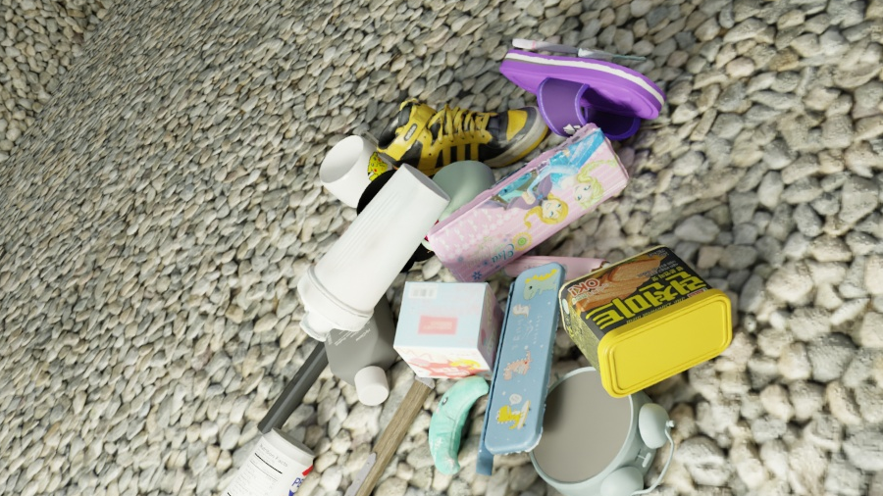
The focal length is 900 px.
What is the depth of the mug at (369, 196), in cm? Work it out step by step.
Edges: (371, 180), (411, 269)
Actual size parallel to the image plane: about 12.5 cm
Size in the image = sqrt((411 - 371)^2 + (269 - 180)^2) = 98 px
Depth = focal length * actual size / size in the image = 900 * 12.5 / 98 = 114.8 cm
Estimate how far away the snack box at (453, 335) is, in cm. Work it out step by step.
Edges: (396, 329), (500, 329)
Actual size parallel to the image plane: about 11.3 cm
Size in the image = 500 - 396 = 104 px
Depth = focal length * actual size / size in the image = 900 * 11.3 / 104 = 97.8 cm
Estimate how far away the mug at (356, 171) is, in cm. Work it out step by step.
Edges: (375, 142), (328, 192)
Actual size parallel to the image plane: about 10.2 cm
Size in the image = sqrt((375 - 328)^2 + (192 - 142)^2) = 69 px
Depth = focal length * actual size / size in the image = 900 * 10.2 / 69 = 133.0 cm
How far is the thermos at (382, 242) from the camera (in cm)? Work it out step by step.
Edges: (430, 179), (307, 334)
Actual size parallel to the image plane: about 23.5 cm
Size in the image = sqrt((430 - 307)^2 + (334 - 179)^2) = 198 px
Depth = focal length * actual size / size in the image = 900 * 23.5 / 198 = 106.8 cm
